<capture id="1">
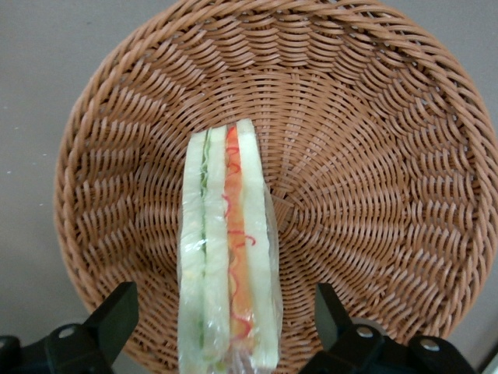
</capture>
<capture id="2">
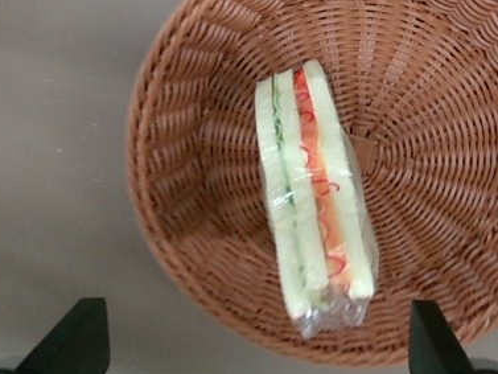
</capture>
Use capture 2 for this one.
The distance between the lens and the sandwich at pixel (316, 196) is 0.28 m.
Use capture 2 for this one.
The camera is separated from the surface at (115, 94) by 0.38 m.
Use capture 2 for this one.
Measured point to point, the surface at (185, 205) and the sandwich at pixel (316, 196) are 0.12 m apart.
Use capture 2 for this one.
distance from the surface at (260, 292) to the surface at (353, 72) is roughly 0.17 m
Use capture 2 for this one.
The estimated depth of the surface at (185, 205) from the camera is 0.37 m.
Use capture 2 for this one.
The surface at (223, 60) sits 0.34 m from the camera.
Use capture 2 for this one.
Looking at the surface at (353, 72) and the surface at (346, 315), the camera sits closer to the surface at (346, 315).
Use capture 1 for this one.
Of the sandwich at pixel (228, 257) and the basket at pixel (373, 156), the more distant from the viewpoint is the basket.
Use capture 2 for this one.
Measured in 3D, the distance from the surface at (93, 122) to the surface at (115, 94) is 0.03 m.
